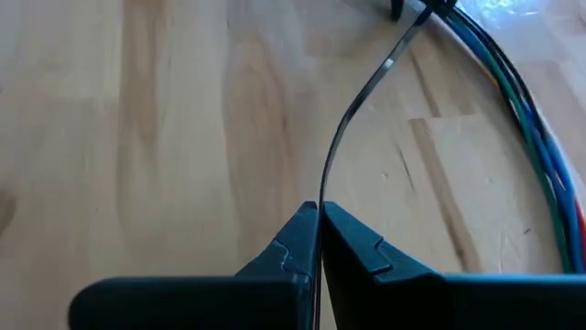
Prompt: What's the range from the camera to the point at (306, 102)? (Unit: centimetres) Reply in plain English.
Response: 14.2 centimeters or so.

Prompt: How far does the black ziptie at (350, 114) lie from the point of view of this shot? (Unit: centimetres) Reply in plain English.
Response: It's about 14.3 centimeters away.

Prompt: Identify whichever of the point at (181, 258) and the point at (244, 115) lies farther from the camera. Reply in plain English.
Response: The point at (244, 115), by depth.

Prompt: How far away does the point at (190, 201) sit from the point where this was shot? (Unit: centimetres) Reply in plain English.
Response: That's 11.5 centimeters.

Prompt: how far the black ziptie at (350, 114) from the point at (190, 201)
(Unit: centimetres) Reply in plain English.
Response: That's roughly 8.3 centimeters.

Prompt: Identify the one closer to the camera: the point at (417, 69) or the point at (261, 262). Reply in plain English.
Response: Should be the point at (261, 262).

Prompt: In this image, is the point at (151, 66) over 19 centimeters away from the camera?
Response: no

